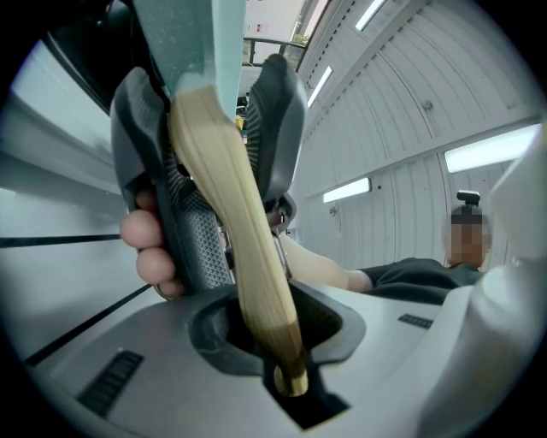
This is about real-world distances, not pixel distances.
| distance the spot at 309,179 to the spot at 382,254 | 2.6 metres |
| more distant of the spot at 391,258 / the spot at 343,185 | the spot at 343,185 |
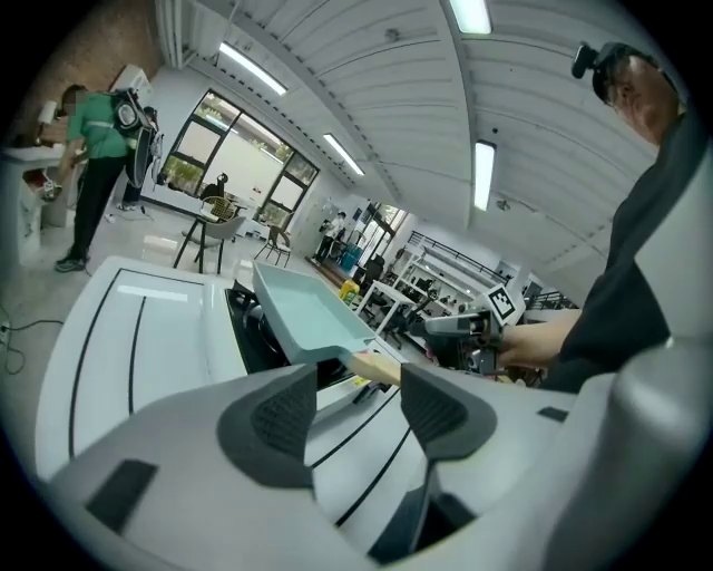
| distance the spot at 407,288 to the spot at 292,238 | 3.1 metres |
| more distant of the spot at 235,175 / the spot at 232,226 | the spot at 235,175 |
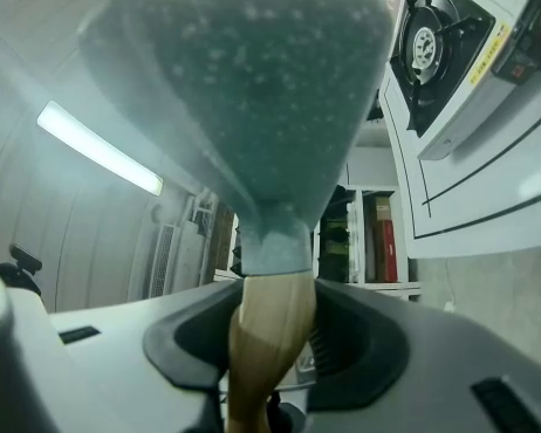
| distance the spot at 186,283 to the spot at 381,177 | 2.6 metres |
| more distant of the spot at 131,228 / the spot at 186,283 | the spot at 186,283 |
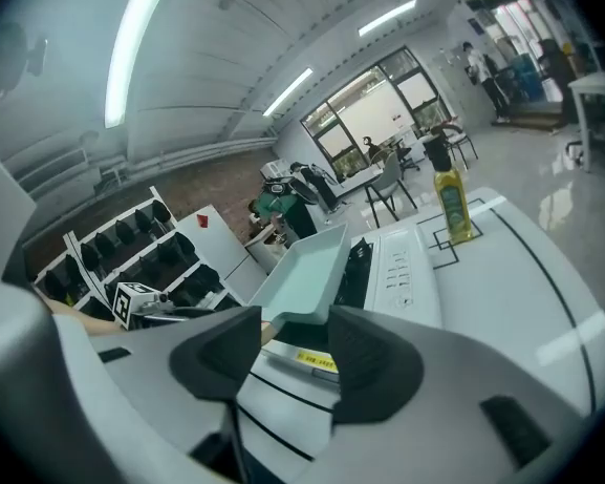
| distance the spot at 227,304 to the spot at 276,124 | 4.5 metres |
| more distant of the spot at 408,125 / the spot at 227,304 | the spot at 408,125 |
